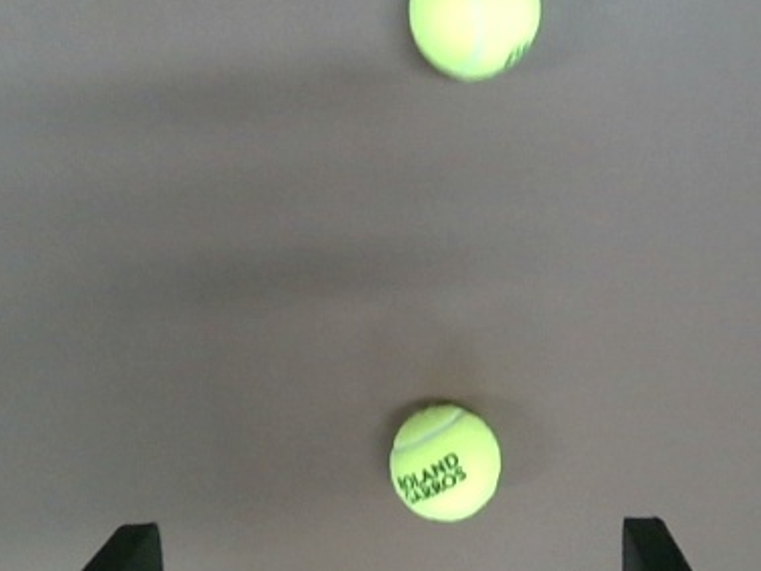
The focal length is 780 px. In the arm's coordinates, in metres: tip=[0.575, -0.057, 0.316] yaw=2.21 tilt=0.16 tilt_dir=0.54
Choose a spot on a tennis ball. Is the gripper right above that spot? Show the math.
Tennis ball: pixel (473, 3)
Going straight down, the gripper lands at: (428, 207)
Error right in the image ≈ 0.025 m
Error up in the image ≈ 0.115 m
Image right, in the arm's axes = (cos(yaw), sin(yaw)) = (cos(2.21), sin(2.21)) = (-0.597, 0.803)
Image up, in the arm's axes = (-sin(yaw), cos(yaw)) = (-0.803, -0.597)
Move = error right × image right + error up × image up = 0.025 × (-0.597, 0.803) + 0.115 × (-0.803, -0.597) = (-0.107, -0.049) m
Goal = tip + move = (0.575, -0.057) + (-0.107, -0.049) = (0.468, -0.106) m
Distance to move = √((-0.107)² + (-0.049)²) = 0.118 m
Lined up (within 0.02 m)? 0.118 ≥ 0.02, so no
